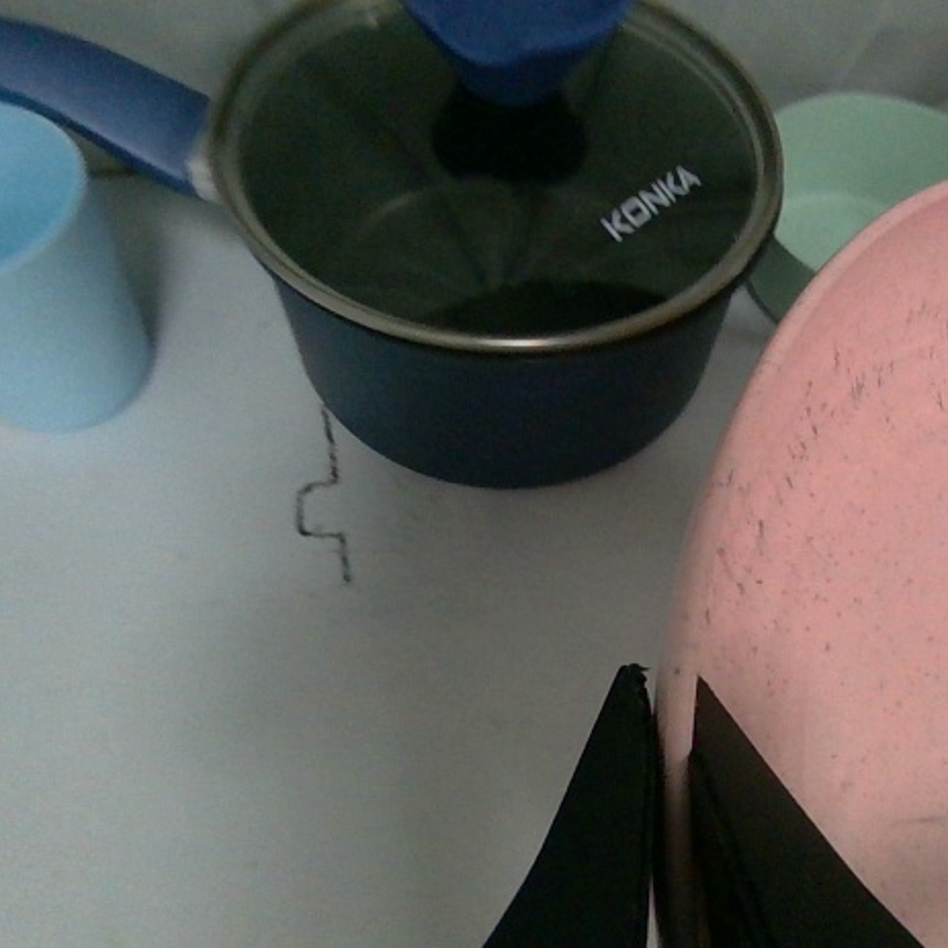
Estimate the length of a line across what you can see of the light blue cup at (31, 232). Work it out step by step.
Physical size ≈ 10.1 cm
Opposite edges: (31, 113), (31, 428)
Apparent size = 428 - 113 = 315 px
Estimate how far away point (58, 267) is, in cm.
22.9
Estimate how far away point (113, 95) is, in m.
0.25
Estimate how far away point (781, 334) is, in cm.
10.4
